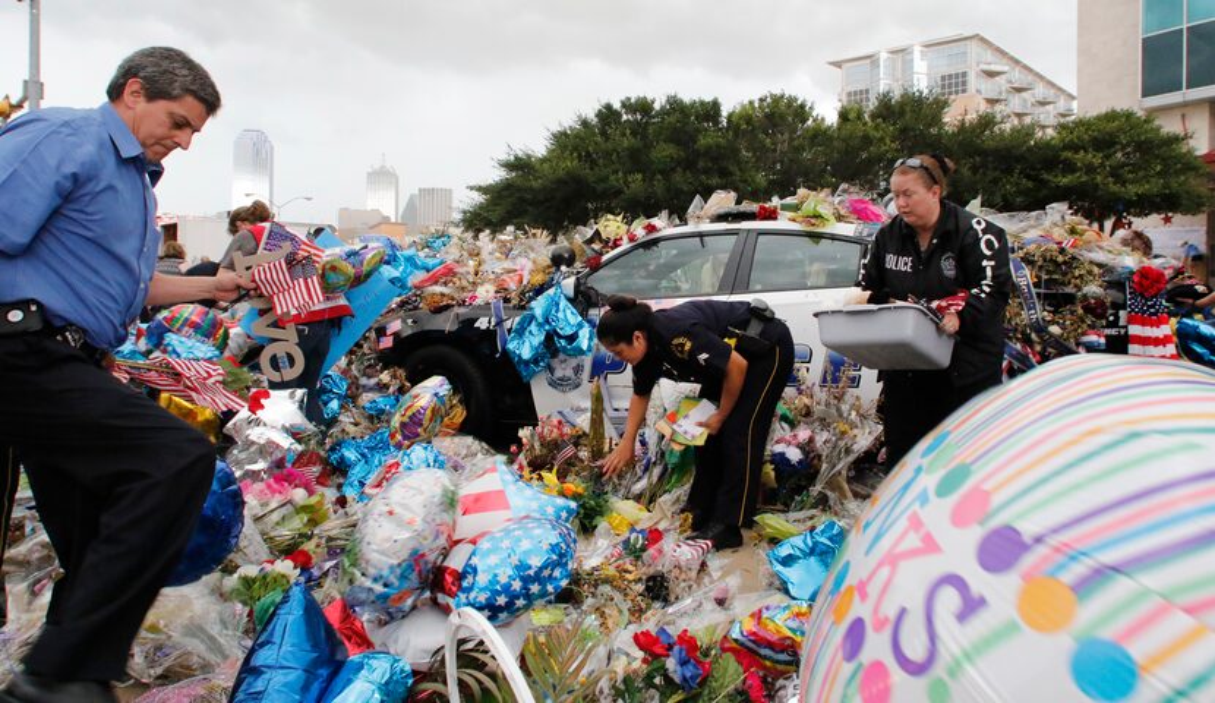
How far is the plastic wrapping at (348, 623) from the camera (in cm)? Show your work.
Edges: (333, 600), (365, 652)
Real span ≈ 18.4 cm
Span in the image = √((365 − 333)² + (652 − 600)²) = 61 px
Focal length ≈ 860 px
Depth = focal length × real span ÷ span in the image = 860 × 18.4 ÷ 61 = 259.4 cm
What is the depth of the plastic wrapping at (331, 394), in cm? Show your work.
Edges: (332, 370), (329, 425)
Real span ≈ 35.3 cm
Span in the image = √((332 − 329)² + (425 − 370)²) = 55 px
Depth = focal length × real span ÷ span in the image = 860 × 35.3 ÷ 55 = 552.0 cm
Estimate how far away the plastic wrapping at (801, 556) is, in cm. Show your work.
Edges: (771, 569), (845, 532)
Real span ≈ 32.3 cm
Span in the image = √((845 − 771)² + (569 − 532)²) = 83 px
Depth = focal length × real span ÷ span in the image = 860 × 32.3 ÷ 83 = 334.7 cm
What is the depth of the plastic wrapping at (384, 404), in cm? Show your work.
Edges: (362, 408), (401, 399)
Real span ≈ 26.2 cm
Span in the image = √((401 − 362)² + (408 − 399)²) = 40 px
Depth = focal length × real span ÷ span in the image = 860 × 26.2 ÷ 40 = 563.3 cm
